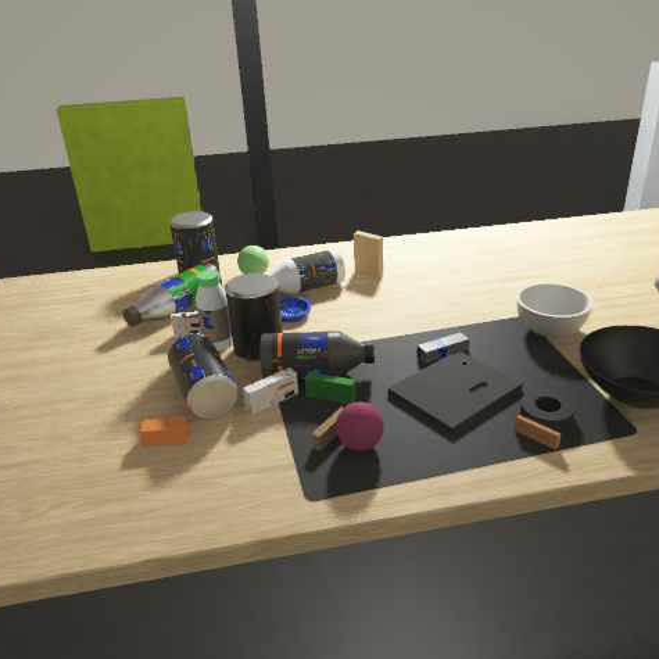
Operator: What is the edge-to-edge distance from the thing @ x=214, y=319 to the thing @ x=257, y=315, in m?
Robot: 0.009
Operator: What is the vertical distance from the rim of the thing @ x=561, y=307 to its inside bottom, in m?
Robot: 0.051
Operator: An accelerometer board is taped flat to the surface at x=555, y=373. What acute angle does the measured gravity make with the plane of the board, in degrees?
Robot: 90
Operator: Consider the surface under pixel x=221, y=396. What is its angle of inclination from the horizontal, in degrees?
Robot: 90
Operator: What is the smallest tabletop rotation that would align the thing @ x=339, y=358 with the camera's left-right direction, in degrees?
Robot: 0
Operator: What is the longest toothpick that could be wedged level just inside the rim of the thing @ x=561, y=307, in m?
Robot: 0.100
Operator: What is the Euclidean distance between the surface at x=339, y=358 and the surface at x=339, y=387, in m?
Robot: 0.044
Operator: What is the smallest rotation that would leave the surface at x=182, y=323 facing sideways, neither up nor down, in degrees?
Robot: 1
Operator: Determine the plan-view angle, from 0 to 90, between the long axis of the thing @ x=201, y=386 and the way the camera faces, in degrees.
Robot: 22
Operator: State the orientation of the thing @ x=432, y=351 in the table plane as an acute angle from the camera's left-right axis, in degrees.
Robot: 25
